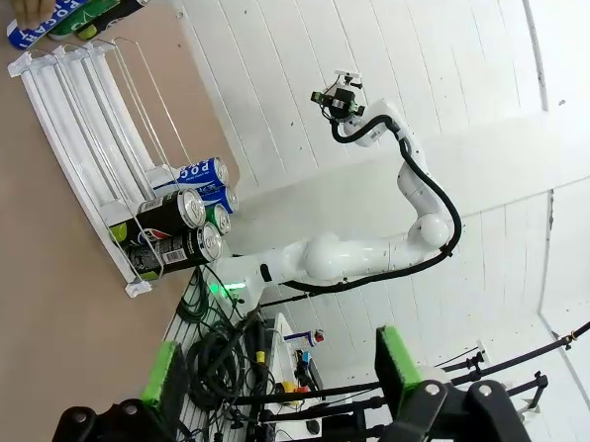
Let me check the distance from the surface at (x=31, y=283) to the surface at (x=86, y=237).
about 4.8 inches

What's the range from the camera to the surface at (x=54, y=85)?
about 15.8 inches

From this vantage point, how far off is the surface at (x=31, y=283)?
about 12.6 inches

